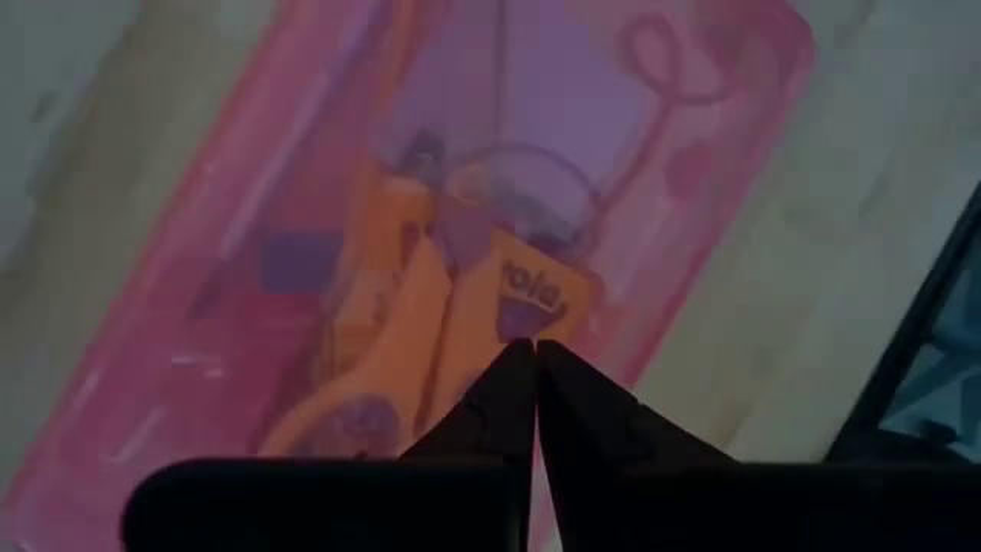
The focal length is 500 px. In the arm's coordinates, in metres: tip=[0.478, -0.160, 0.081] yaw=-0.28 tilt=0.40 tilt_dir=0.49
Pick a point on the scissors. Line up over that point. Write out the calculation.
Scissors: at (391, 328)
Going straight down, the gripper lands at: (461, 317)
Offset right in the picture ≈ -0.025 m
Offset up in the picture ≈ -0.003 m
Picture right, in the arm's axes = (cos(yaw), sin(yaw)) = (cos(-0.28), sin(-0.28)) = (0.961, -0.276)
Picture up, in the arm's axes = (-sin(yaw), cos(yaw)) = (0.276, 0.961)
Move = offset right × picture right + offset up × picture up = -0.025 × (0.961, -0.276) + (-0.003) × (0.276, 0.961) = (-0.025, 0.004) m
Target = tip + move = (0.478, -0.160) + (-0.025, 0.004) = (0.453, -0.156) m
Length of the move = √((-0.025)² + 0.004²) = 0.025 m
Already lined up (within 0.02 m)? 0.025 ≥ 0.02, so no
